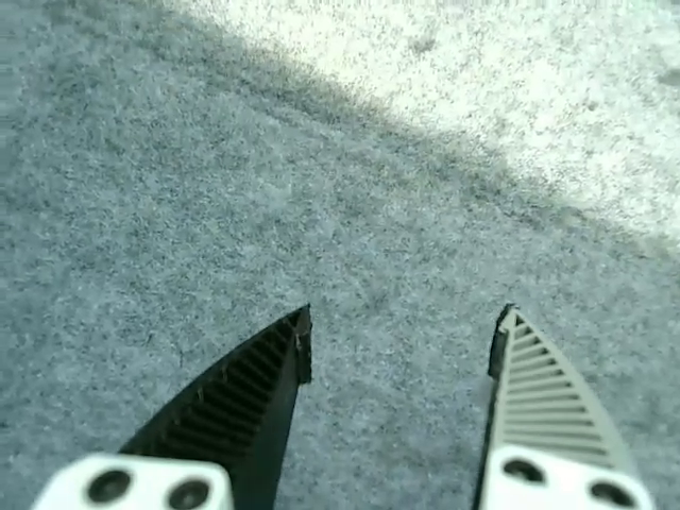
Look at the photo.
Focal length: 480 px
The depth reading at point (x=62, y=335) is 16.6 centimeters.
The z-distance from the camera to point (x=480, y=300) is 16.4 centimeters.
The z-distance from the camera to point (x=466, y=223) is 16.5 centimeters.
